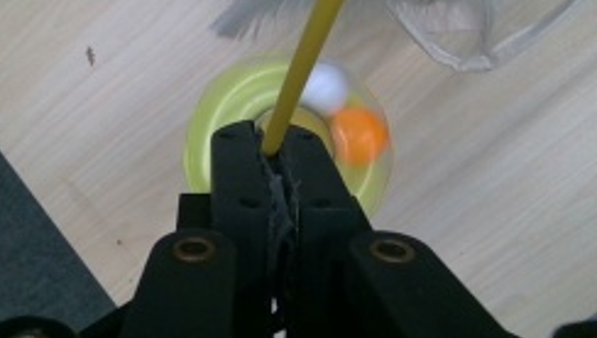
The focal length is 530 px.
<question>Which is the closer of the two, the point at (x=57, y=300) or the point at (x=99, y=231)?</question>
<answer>The point at (x=99, y=231) is nearer the lens.</answer>
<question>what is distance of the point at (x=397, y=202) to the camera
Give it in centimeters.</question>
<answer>Maybe 41 cm.</answer>
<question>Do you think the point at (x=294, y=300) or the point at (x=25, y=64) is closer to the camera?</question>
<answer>It's the point at (x=294, y=300).</answer>
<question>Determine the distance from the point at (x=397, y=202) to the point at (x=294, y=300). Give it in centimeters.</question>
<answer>Looks like 33 cm.</answer>
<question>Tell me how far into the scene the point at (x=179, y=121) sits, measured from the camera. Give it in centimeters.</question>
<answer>Around 41 cm.</answer>
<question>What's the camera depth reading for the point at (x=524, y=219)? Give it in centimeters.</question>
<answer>About 41 cm.</answer>
